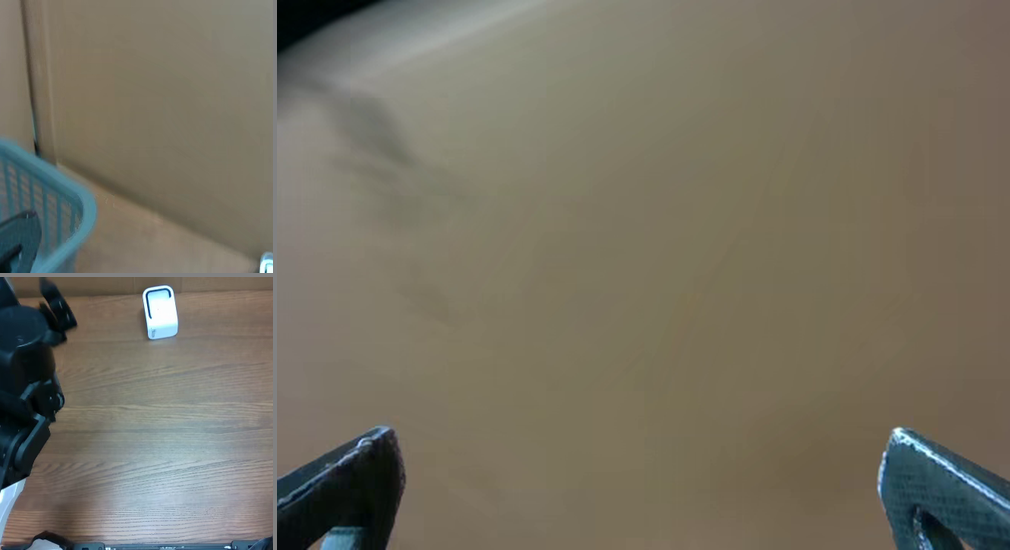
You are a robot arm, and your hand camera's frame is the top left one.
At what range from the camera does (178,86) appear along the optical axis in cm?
54.4

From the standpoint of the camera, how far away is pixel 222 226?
0.676 m

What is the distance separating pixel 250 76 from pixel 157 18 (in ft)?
0.725

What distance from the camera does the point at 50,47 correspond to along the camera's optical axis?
69.6 centimetres

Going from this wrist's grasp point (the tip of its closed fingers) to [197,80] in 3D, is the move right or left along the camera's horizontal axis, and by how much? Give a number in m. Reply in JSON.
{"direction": "right", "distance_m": 0.120}

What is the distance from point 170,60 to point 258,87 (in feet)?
0.625

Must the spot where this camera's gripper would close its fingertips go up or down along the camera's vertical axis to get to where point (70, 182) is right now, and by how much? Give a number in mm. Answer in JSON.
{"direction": "down", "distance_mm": 43}

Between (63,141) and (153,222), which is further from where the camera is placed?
(63,141)

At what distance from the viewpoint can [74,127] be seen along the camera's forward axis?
80.8cm

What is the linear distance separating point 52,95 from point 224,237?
0.659 m

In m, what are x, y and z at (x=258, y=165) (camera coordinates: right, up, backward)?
(0.276, -0.066, -0.531)

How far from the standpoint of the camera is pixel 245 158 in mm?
539

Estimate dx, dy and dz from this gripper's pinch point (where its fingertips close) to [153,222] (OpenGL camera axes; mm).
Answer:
(38, -203, -582)

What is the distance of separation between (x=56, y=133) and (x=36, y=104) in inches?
4.59

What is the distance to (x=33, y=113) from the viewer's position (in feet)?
2.921

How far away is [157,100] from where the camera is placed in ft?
1.943

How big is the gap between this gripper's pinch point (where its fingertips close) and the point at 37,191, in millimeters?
449

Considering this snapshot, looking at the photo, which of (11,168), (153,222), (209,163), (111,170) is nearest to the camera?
(11,168)

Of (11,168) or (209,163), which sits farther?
(209,163)

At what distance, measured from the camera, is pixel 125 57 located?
582 millimetres

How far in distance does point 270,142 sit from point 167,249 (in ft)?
1.190

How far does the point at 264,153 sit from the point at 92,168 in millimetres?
550

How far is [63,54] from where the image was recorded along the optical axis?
0.682m

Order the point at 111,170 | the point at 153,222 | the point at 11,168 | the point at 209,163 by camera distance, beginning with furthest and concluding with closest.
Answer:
the point at 111,170, the point at 153,222, the point at 209,163, the point at 11,168

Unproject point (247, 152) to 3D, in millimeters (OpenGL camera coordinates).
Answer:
(249, -35, -529)

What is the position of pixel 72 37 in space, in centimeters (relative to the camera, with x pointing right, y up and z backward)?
(-15.7, 24.8, -63.8)

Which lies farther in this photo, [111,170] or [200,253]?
[111,170]
